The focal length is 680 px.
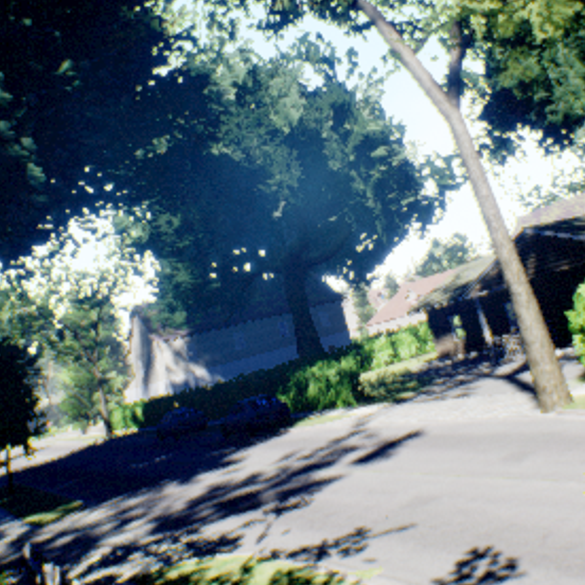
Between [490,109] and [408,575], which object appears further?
[490,109]

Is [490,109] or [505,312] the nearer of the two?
[505,312]

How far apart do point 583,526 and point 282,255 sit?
46.8m

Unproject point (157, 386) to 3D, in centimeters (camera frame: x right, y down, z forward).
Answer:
(-1270, 841, 6658)

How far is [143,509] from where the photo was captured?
70.2 ft

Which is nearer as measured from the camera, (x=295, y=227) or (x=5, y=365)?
(x=5, y=365)

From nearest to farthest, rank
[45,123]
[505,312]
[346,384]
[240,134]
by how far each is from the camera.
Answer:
[45,123]
[346,384]
[505,312]
[240,134]

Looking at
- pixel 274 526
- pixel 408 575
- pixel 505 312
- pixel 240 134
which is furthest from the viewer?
pixel 240 134

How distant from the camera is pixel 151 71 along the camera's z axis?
35.0 meters

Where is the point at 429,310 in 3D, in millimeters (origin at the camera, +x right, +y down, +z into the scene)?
(9169, 927, 45802)

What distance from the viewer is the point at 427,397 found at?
29.2 m

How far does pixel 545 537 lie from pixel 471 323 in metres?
33.4

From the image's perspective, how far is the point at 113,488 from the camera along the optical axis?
92.8 ft

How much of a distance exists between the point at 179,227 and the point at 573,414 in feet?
136

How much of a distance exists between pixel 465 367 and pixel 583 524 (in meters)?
27.3

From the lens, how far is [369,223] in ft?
209

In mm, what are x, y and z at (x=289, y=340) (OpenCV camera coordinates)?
(-276, 4333, 69883)

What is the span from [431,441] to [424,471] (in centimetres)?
328

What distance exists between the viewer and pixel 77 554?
17633 millimetres

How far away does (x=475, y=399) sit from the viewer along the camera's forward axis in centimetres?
2460

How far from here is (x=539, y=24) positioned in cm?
1855

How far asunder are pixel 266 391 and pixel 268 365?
2753 centimetres

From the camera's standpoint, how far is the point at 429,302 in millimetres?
44868
